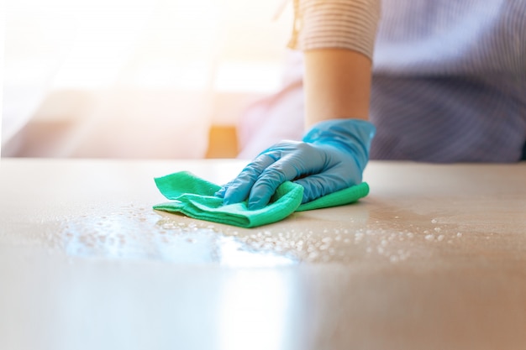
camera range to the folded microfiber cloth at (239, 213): 0.879 metres
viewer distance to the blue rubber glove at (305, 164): 1.007 metres
